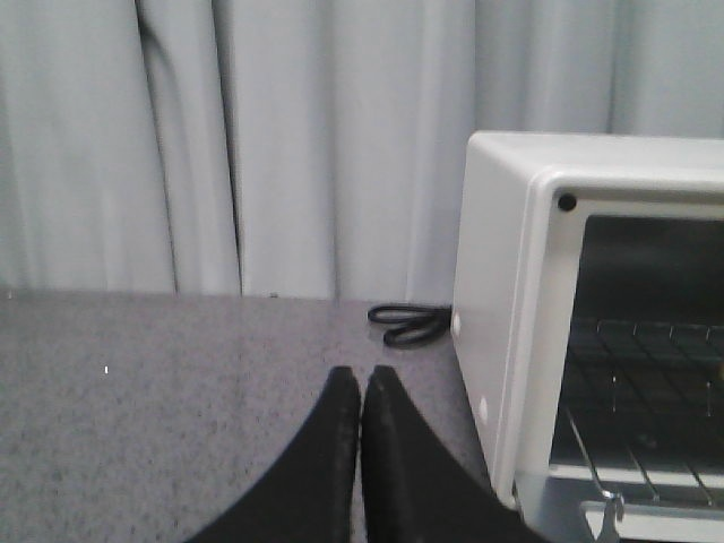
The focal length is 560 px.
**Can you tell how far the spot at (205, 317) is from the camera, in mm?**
581

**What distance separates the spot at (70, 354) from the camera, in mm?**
505

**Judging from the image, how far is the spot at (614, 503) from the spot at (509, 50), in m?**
0.449

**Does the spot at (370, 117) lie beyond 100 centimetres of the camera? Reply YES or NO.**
NO

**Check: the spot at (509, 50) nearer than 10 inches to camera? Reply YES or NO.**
NO

